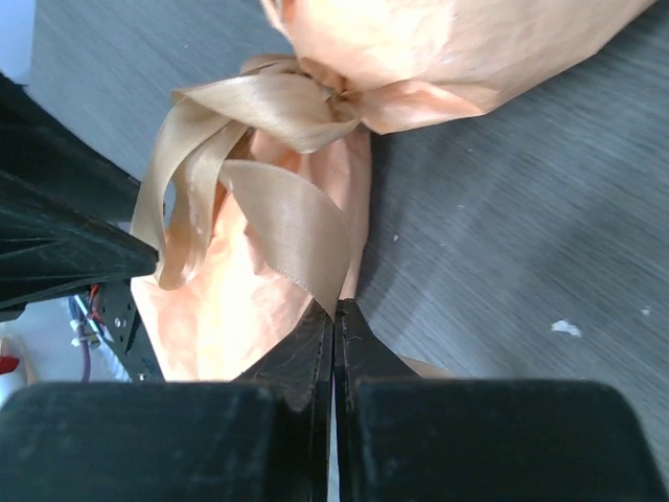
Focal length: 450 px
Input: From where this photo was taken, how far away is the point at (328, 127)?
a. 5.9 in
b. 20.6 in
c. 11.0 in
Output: a.
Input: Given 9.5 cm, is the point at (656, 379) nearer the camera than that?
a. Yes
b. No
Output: b.
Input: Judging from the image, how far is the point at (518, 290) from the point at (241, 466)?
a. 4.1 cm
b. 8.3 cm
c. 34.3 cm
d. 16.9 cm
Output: d.
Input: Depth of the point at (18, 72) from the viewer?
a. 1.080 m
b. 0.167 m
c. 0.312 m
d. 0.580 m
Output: d.
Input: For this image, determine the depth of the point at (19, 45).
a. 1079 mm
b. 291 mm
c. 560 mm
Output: c.
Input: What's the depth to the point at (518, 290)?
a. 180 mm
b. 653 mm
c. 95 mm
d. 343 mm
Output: a.
